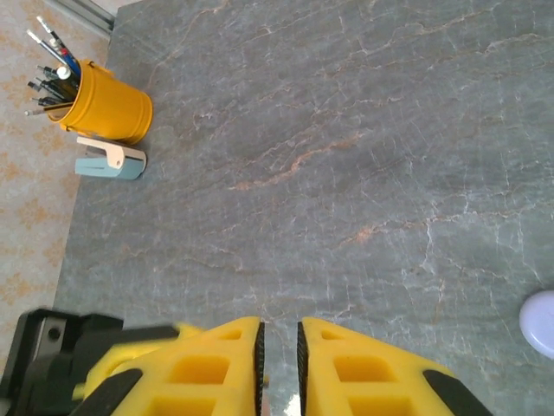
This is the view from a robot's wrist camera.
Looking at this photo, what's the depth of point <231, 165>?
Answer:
about 442 millimetres
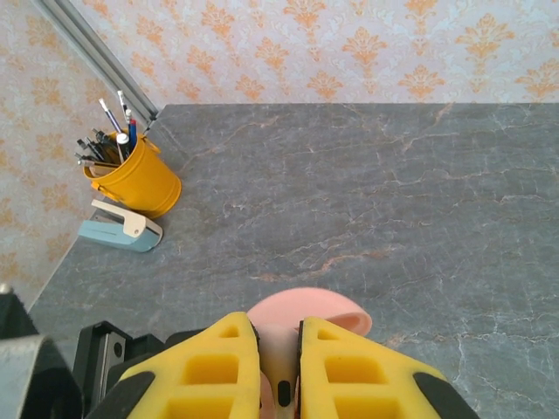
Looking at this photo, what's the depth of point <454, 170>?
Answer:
about 427 millimetres
